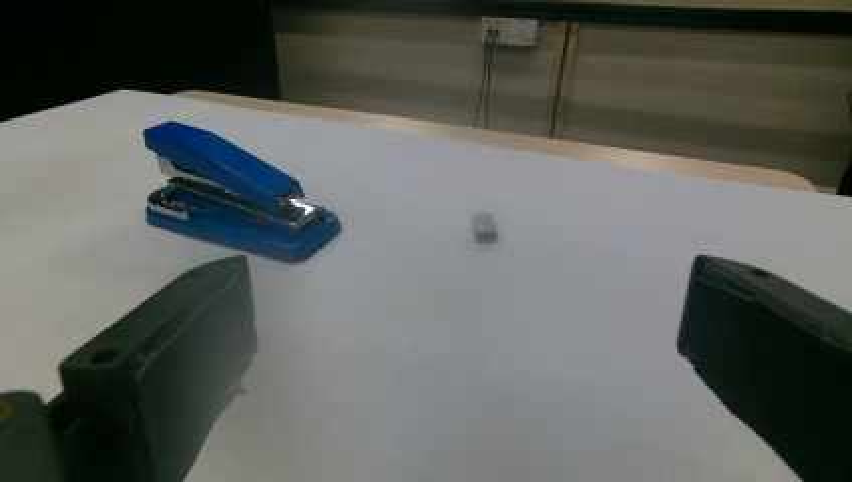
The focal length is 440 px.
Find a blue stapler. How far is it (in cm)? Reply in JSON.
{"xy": [230, 201], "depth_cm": 27.4}
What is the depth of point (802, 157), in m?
1.260
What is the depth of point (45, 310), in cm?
22.4
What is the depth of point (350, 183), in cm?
34.5
